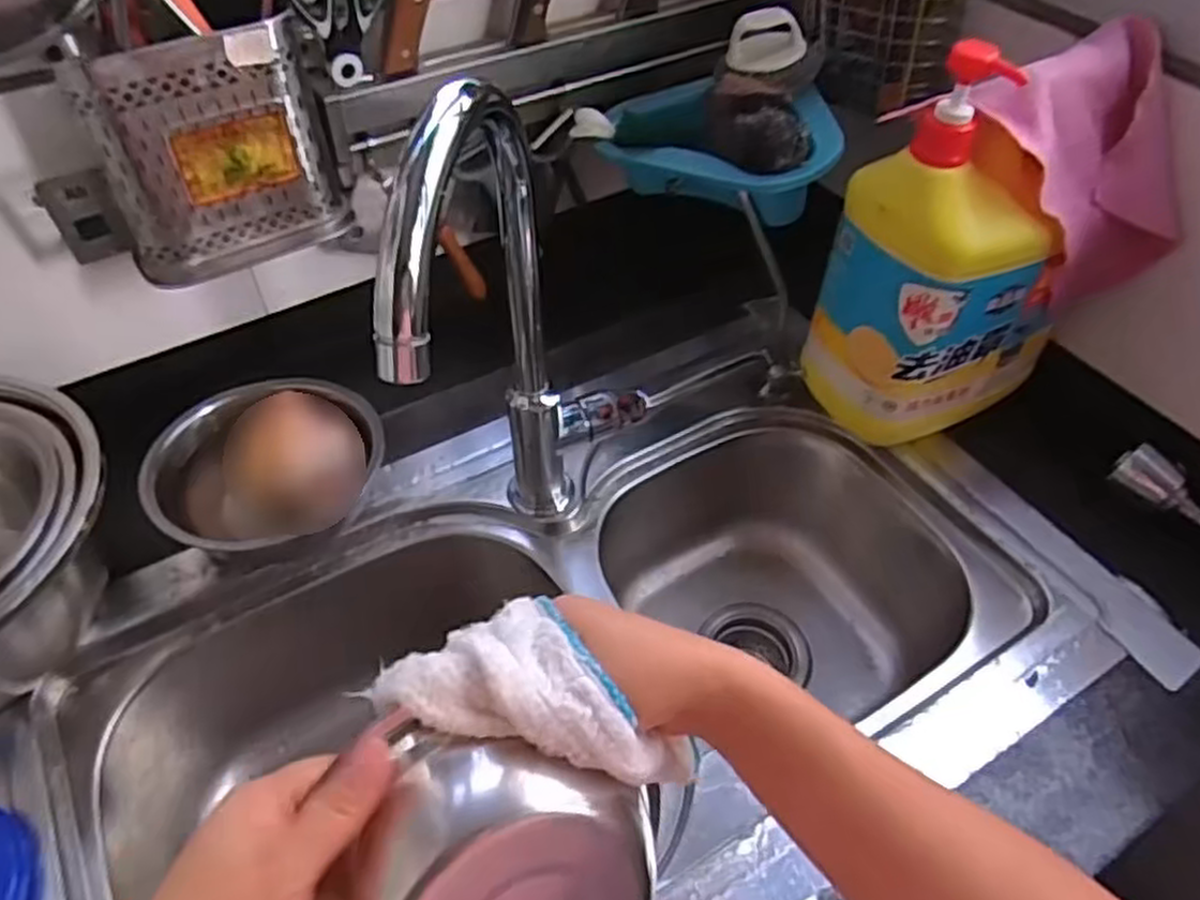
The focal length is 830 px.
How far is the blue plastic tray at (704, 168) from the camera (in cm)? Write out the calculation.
Opposite edges: (606, 114), (832, 170)
Physical size: about 19.8 cm
Size in the image = sqrt((832 - 606)^2 + (170 - 114)^2) = 233 px
Distance = focal length * physical size / size in the image = 830 * 19.8 / 233 = 70.5 cm
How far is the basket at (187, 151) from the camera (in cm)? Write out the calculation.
Opposite edges: (179, 38), (252, 266)
Physical size: about 17.1 cm
Size in the image = sqrt((252 - 179)^2 + (266 - 38)^2) = 239 px
Distance = focal length * physical size / size in the image = 830 * 17.1 / 239 = 59.4 cm
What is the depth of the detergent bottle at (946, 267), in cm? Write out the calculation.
Opposite edges: (988, 41), (878, 445)
Physical size: about 32.7 cm
Size in the image = sqrt((988 - 878)^2 + (445 - 41)^2) = 419 px
Distance = focal length * physical size / size in the image = 830 * 32.7 / 419 = 64.8 cm
